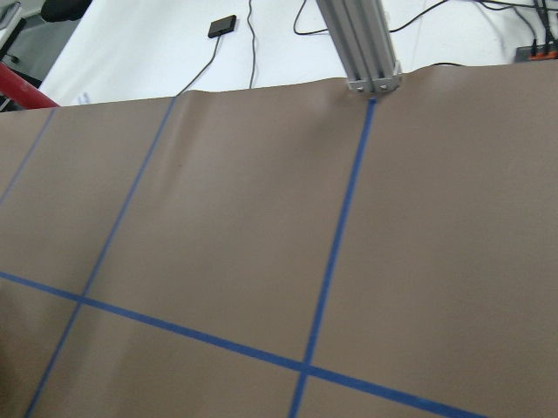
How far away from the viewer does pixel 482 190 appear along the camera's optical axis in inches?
17.26

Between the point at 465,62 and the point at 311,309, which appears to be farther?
the point at 465,62

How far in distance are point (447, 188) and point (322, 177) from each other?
0.521 ft

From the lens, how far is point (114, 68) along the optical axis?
3.781ft

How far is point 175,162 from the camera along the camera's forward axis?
68.7 centimetres

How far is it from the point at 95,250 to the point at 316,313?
0.418 metres

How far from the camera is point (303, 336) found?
45.7 cm

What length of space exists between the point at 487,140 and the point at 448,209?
94 millimetres

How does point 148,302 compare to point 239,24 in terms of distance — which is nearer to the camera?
point 148,302

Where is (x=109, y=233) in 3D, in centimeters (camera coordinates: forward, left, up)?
(68.3, 28.8, -4.5)

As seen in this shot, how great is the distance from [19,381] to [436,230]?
2.151 feet

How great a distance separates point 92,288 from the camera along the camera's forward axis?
2.110 feet

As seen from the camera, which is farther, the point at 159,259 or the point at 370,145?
the point at 159,259

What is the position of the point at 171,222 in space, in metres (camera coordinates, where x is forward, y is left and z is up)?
(0.629, 0.169, -0.023)

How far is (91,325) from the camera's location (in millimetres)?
610

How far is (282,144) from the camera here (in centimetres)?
59.7

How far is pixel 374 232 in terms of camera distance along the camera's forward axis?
0.473m
